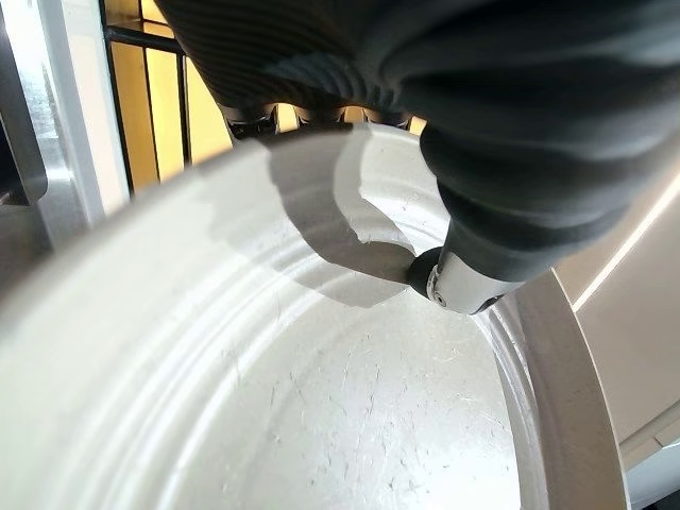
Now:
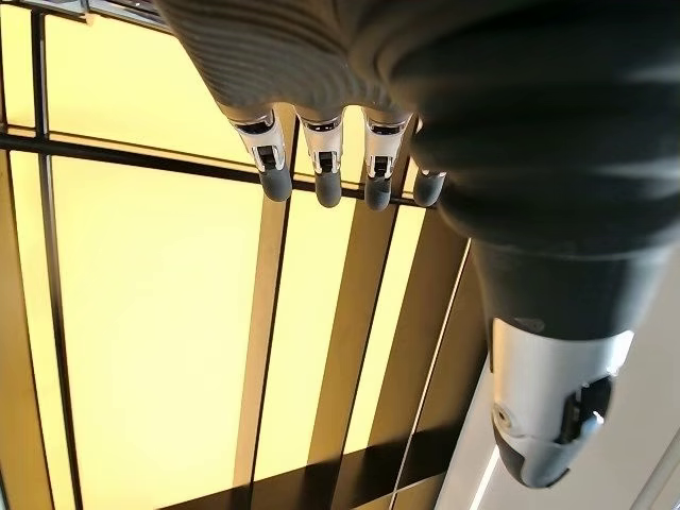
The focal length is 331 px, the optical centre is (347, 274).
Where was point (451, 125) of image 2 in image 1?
on the gripper
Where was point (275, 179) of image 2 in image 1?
moved
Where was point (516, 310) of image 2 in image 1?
on the gripper
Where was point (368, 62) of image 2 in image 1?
on the gripper
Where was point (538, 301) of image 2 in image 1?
on the gripper
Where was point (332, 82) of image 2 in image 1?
on the gripper
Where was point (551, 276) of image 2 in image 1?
on the gripper
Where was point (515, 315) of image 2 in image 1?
on the gripper
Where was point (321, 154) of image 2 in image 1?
moved
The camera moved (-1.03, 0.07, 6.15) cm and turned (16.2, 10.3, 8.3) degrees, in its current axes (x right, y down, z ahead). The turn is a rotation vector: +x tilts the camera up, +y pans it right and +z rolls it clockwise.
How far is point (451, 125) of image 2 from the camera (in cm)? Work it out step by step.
In image 1: it moves with the camera, so can't triangulate
Depth by eye ~ 5.4 cm
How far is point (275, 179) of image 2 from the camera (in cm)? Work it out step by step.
In image 1: it moved, so can't triangulate
Depth by eye ~ 15.9 cm
